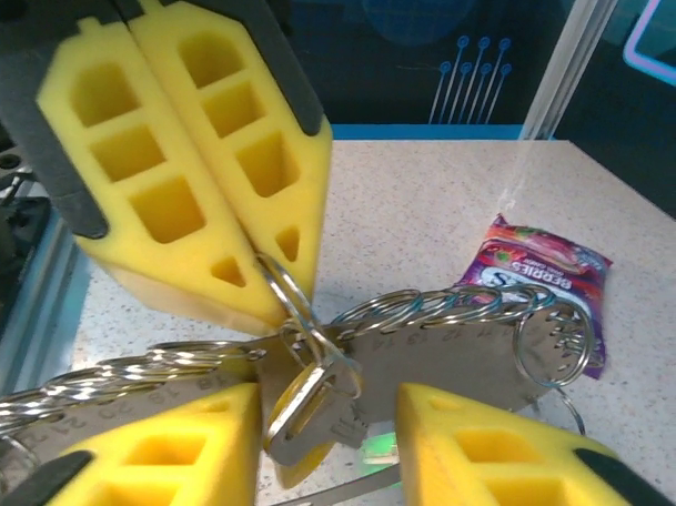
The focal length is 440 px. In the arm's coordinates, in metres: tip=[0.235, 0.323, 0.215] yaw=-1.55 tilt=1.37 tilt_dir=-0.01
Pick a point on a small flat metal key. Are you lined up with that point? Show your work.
Small flat metal key: at (303, 400)
Spot straight below the gripper: (328, 405)
Error right in the picture ≈ -0.006 m
Error up in the picture ≈ -0.003 m
Picture right, in the arm's axes = (cos(yaw), sin(yaw)) = (cos(-1.55), sin(-1.55)) = (0.021, -1.000)
Picture up, in the arm's axes = (-sin(yaw), cos(yaw)) = (1.000, 0.021)
Move = error right × picture right + error up × picture up = -0.006 × (0.021, -1.000) + (-0.003) × (1.000, 0.021) = (-0.003, 0.006) m
Target = tip + move = (0.235, 0.323) + (-0.003, 0.006) = (0.232, 0.329) m
Distance to move = √((-0.003)² + 0.006²) = 0.007 m
Lined up (within 0.02 m)? 0.007 < 0.02, so yes
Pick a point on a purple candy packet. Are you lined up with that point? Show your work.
Purple candy packet: at (536, 273)
Spot straight below the gripper: (328, 405)
Error right in the picture ≈ 0.222 m
Error up in the picture ≈ 0.252 m
Picture right, in the arm's axes = (cos(yaw), sin(yaw)) = (cos(-1.55), sin(-1.55)) = (0.021, -1.000)
Picture up, in the arm's axes = (-sin(yaw), cos(yaw)) = (1.000, 0.021)
Move = error right × picture right + error up × picture up = 0.222 × (0.021, -1.000) + 0.252 × (1.000, 0.021) = (0.257, -0.217) m
Target = tip + move = (0.235, 0.323) + (0.257, -0.217) = (0.492, 0.106) m
Distance to move = √(0.257² + (-0.217)²) = 0.336 m
Lined up (within 0.02 m)? 0.336 ≥ 0.02, so no
